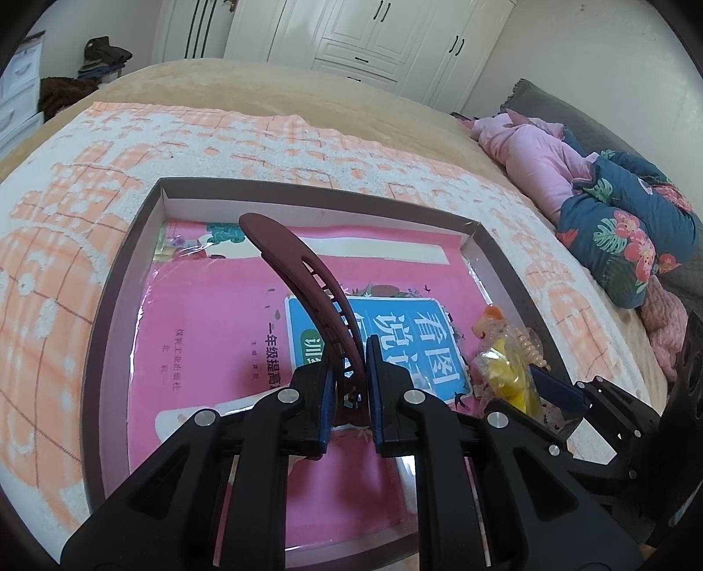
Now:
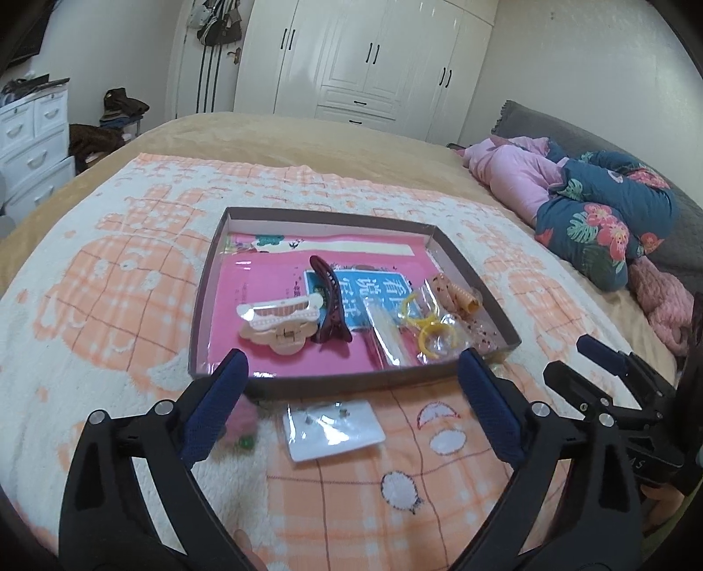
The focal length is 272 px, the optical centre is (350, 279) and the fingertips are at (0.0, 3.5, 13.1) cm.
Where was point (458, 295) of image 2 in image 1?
[520, 347]
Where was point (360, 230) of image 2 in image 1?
[373, 221]
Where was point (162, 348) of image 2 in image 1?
[69, 456]
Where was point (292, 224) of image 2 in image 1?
[268, 206]
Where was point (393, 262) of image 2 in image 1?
[423, 277]
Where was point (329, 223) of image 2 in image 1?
[327, 208]
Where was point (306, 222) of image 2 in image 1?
[291, 203]
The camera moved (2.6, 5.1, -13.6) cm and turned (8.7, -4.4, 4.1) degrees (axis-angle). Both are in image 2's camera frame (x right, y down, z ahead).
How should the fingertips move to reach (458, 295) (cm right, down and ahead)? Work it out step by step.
In image 1: (520, 347)
Lens distortion: too large to triangulate
Depth by eye ≈ 28.6 cm
Right of the camera ≈ 12.1 cm
Down from the camera ≈ 1.7 cm
Offset = (right, down, depth) - fingertips = (12.1, 1.7, 28.6) - (0.0, 3.5, 13.1) = (12.1, -1.8, 15.5) cm
Would closing now pinch that exact spot? no
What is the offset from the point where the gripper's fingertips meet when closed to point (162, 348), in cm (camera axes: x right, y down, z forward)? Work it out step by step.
In image 1: (69, 456)
Lens distortion: too large to triangulate
Depth by eye ≈ 18.3 cm
Right of the camera ≈ -15.9 cm
Down from the camera ≈ 5.9 cm
Offset = (right, down, depth) - fingertips = (-15.9, 5.9, 18.3) - (0.0, 3.5, 13.1) = (-15.9, 2.4, 5.2) cm
Would closing now pinch that exact spot? no
